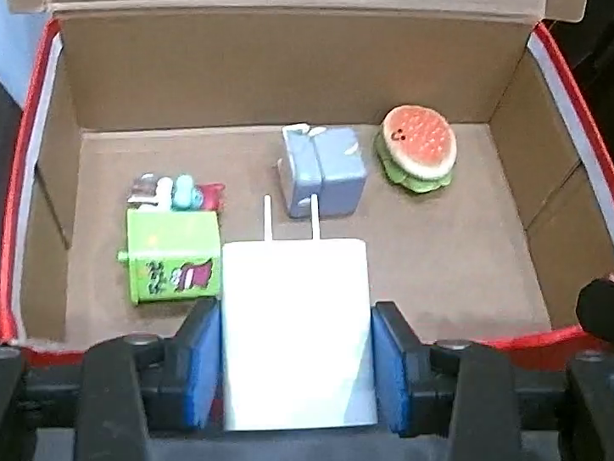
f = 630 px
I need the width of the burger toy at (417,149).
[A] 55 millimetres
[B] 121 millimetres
[A]
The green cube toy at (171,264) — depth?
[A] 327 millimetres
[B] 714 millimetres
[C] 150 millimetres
[A]
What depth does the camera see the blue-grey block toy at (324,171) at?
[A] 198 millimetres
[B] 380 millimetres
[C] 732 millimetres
[B]
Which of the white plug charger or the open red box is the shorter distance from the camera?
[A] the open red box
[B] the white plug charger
[B]
